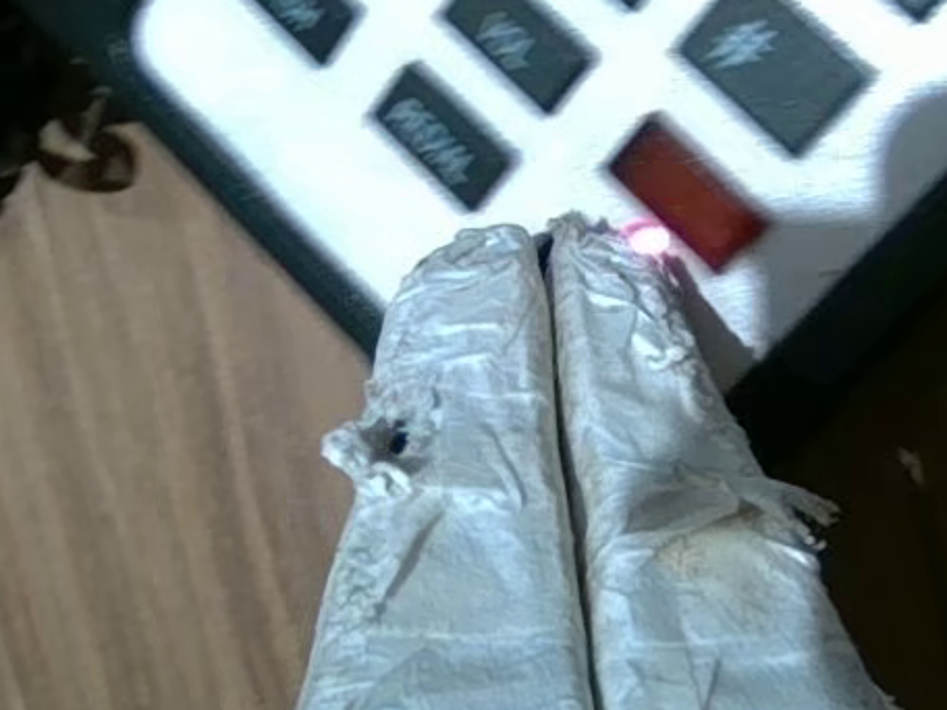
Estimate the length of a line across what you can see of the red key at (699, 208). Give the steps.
Physical size ≈ 1.5 cm
Edge pixels: (628, 143), (742, 248)
Apparent size = √((742 - 628)² + (248 - 143)²) = 155 px
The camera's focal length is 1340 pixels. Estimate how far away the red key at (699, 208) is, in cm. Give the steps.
Distance = focal length · physical size / apparent size = 1340 · 1.5 / 155 = 13.0 cm
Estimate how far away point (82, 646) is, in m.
0.19
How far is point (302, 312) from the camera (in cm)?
17.3
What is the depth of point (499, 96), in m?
0.13
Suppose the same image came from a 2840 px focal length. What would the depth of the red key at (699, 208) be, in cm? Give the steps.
Distance = focal length · physical size / apparent size = 2840 · 1.5 / 155 = 27.5 cm
